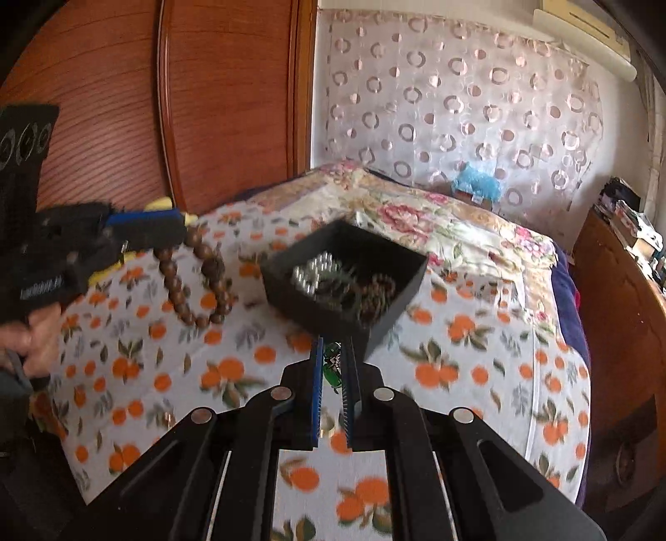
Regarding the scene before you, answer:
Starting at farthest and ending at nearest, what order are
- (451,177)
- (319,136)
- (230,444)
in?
1. (319,136)
2. (451,177)
3. (230,444)

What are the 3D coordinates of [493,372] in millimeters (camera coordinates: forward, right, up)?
(218, 170, -96)

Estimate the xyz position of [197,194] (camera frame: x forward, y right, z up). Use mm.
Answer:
(900, -547, 351)

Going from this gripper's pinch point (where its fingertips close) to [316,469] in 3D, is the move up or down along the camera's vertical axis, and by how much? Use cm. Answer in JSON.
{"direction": "down", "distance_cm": 10.7}

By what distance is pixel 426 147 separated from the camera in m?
1.718

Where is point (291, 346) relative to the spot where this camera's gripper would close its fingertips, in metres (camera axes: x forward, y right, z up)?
(0.114, -0.040, -0.027)

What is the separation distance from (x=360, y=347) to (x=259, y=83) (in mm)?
1210

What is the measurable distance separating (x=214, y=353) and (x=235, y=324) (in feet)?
0.136

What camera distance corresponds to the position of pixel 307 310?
0.757ft

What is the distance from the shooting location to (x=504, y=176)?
1508 mm

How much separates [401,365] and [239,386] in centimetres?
15.2

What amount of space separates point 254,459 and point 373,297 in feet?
0.748

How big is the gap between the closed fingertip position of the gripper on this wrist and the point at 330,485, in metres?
0.118

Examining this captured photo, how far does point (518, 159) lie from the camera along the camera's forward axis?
4.479 feet

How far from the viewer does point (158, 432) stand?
0.159 meters

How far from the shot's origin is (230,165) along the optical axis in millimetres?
985

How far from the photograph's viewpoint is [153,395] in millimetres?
185

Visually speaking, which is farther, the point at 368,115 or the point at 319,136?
the point at 319,136

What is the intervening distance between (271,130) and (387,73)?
1201 millimetres

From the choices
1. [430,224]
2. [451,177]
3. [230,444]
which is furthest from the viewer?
[451,177]

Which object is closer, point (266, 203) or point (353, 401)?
point (353, 401)

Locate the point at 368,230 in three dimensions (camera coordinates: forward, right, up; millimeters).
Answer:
(298, 44, 59)

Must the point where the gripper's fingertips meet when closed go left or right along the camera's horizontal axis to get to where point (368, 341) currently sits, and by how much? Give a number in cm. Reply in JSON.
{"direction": "right", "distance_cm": 2.8}

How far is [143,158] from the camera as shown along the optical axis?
64.3cm

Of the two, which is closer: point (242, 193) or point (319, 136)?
point (242, 193)

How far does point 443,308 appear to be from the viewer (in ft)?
0.934

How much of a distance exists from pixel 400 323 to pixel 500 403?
141 millimetres
